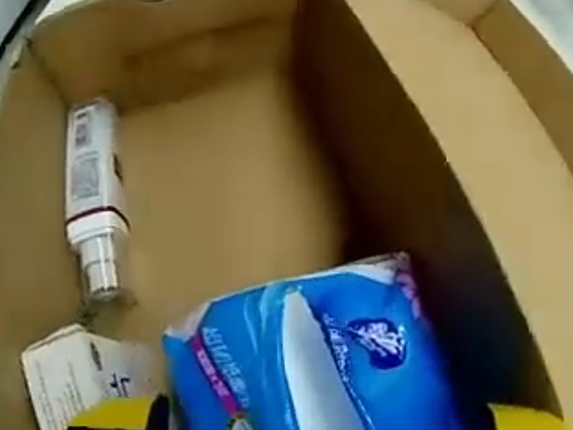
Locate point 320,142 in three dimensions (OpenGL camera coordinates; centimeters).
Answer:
(1.9, 4.1, -21.7)

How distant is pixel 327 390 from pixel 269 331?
0.026 metres

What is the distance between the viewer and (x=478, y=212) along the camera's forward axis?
10.2 centimetres

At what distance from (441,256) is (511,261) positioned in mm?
29

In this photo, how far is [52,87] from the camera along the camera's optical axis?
182 mm

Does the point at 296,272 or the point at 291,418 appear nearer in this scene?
the point at 291,418

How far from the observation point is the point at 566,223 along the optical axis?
0.477ft

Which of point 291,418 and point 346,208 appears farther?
point 346,208

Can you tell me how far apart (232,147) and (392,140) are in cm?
10.4

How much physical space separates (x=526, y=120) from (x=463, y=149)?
0.115m

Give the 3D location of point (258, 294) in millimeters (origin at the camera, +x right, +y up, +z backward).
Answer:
(-9, -26, -123)

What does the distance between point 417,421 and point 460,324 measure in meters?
0.036

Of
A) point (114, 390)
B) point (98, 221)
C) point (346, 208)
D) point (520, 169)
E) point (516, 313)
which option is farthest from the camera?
point (346, 208)

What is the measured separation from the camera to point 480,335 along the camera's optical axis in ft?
0.353

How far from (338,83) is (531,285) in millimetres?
125

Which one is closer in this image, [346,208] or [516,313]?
[516,313]

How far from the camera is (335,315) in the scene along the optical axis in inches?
4.69

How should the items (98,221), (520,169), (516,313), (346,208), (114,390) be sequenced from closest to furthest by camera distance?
1. (516,313)
2. (114,390)
3. (520,169)
4. (98,221)
5. (346,208)

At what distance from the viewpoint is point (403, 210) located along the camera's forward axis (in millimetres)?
146

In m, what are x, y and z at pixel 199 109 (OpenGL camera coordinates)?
(-0.054, 0.065, -0.230)

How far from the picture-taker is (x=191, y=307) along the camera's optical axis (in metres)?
0.177

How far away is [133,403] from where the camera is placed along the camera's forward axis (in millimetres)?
94

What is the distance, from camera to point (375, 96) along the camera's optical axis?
146 mm
